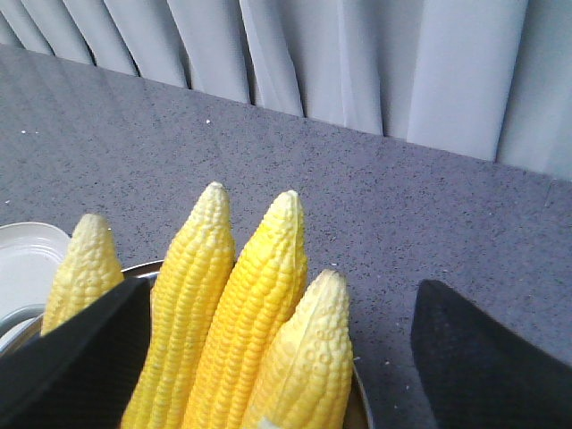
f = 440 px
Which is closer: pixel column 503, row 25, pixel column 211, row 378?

Pixel column 211, row 378.

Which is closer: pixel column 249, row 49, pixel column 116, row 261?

Pixel column 116, row 261.

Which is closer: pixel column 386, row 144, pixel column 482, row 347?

Pixel column 482, row 347.

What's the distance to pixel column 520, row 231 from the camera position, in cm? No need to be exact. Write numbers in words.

Forty-three centimetres.

